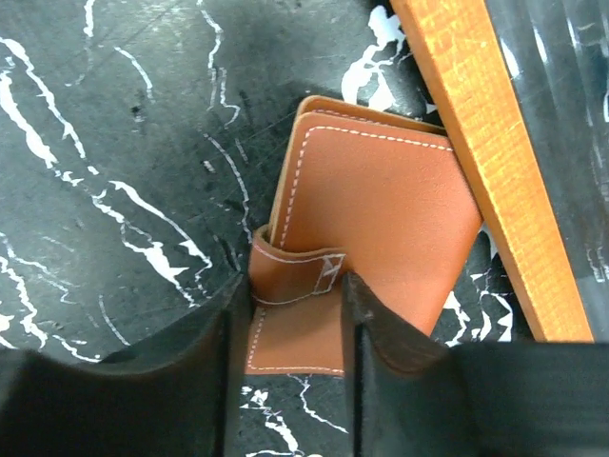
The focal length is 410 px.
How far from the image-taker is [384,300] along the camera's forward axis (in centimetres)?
15.5

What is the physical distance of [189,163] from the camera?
0.449ft

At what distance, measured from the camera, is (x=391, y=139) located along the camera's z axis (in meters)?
0.124

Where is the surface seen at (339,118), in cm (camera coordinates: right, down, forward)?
(1.0, -3.2, 12.0)

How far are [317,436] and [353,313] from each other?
0.130 m

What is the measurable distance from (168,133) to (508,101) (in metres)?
0.103

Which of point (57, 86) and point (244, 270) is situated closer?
point (57, 86)

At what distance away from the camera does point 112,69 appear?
0.122 m

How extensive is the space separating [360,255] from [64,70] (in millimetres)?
107

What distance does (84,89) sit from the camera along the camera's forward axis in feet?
0.407

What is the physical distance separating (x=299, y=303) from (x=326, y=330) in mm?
18

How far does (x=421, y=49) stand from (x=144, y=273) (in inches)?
4.66

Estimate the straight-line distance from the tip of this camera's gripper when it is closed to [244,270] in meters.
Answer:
0.021

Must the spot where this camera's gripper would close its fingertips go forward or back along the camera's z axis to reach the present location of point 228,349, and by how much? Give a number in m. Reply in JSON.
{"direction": "back", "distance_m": 0.050}

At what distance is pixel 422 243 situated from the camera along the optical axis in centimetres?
14.3

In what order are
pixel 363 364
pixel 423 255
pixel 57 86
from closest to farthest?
pixel 363 364 < pixel 57 86 < pixel 423 255

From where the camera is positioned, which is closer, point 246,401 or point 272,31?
point 272,31

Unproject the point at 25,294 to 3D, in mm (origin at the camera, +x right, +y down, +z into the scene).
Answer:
(-101, 24, 150)

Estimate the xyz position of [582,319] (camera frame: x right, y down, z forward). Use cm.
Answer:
(11.0, 3.6, 15.8)

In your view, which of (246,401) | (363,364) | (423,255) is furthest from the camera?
(246,401)

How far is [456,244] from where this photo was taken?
0.145 m

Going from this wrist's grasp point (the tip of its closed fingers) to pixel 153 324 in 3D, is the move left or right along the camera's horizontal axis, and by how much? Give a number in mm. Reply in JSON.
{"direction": "left", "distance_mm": 56}

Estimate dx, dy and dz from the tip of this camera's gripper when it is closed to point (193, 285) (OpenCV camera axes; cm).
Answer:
(-3.9, 0.2, 0.7)

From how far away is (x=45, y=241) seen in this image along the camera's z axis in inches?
5.61

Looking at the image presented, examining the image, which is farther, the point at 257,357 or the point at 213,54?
the point at 257,357

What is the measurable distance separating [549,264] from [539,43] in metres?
0.074

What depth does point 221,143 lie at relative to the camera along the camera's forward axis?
0.135 m
